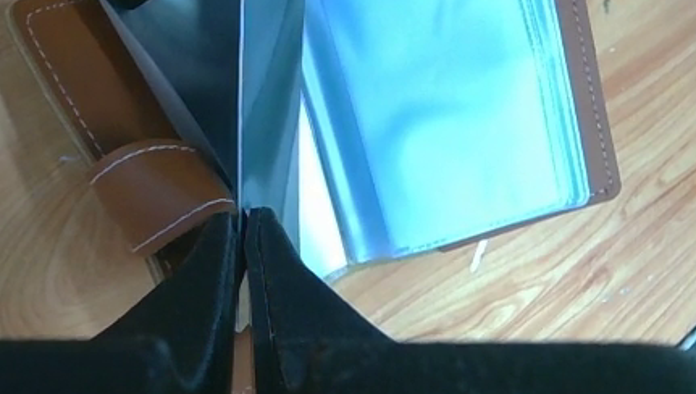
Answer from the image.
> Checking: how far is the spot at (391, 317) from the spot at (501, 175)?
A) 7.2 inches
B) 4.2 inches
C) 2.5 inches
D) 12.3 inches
C
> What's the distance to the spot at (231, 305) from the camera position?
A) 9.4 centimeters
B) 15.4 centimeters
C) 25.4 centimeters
A
